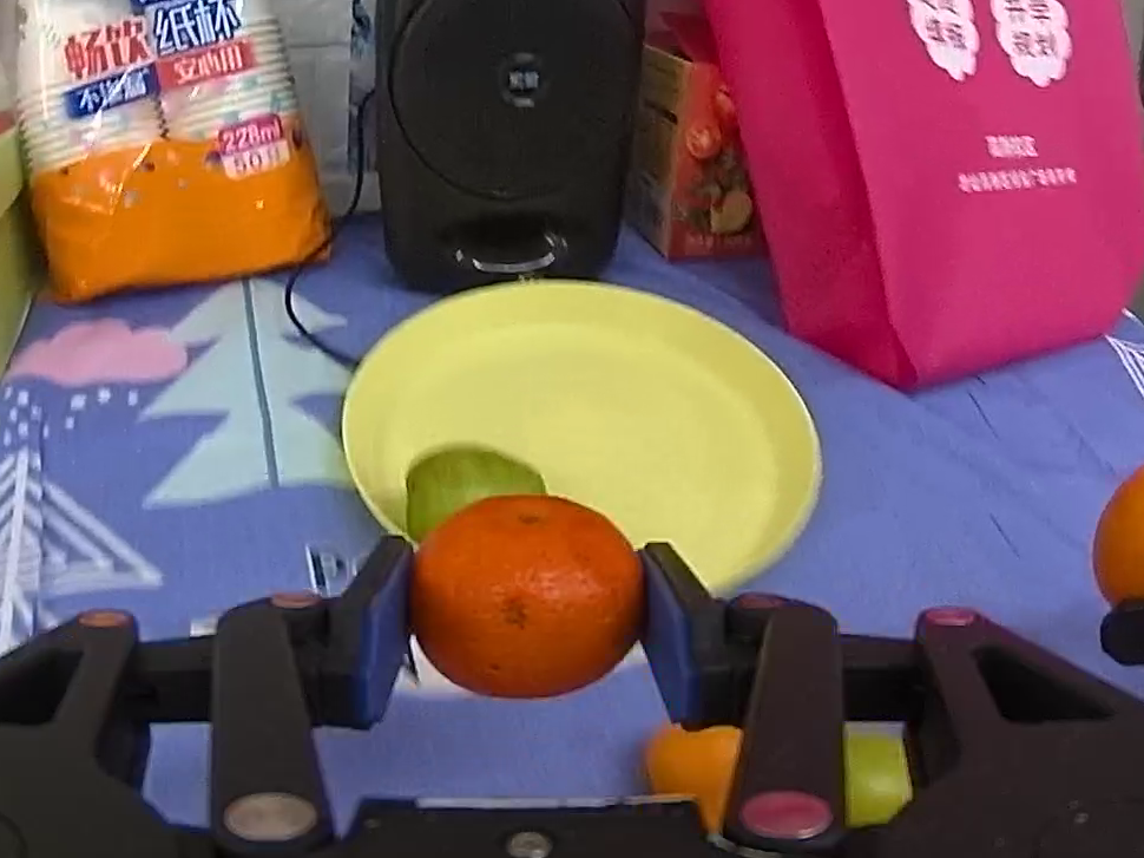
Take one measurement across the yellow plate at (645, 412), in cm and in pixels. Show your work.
Actual span ~ 18.7 cm
Edge pixels: (354, 379), (820, 469)
Span in pixels = sqrt((820 - 354)**2 + (469 - 379)**2) = 475 px
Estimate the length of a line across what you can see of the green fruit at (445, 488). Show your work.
Actual span ~ 4.1 cm
Edge pixels: (406, 504), (518, 460)
Span in pixels = sqrt((518 - 406)**2 + (504 - 460)**2) = 120 px
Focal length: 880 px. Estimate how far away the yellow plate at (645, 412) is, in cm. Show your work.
Distance = focal length * actual span / span in pixels = 880 * 18.7 / 475 = 34.6 cm
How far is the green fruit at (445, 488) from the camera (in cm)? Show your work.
Distance = focal length * actual span / span in pixels = 880 * 4.1 / 120 = 30.1 cm
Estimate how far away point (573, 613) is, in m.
0.128
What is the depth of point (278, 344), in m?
0.388
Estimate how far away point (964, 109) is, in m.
0.411
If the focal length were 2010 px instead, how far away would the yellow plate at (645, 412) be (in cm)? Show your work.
Distance = focal length * actual span / span in pixels = 2010 * 18.7 / 475 = 79.1 cm
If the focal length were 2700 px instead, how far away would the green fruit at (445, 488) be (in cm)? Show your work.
Distance = focal length * actual span / span in pixels = 2700 * 4.1 / 120 = 92.2 cm
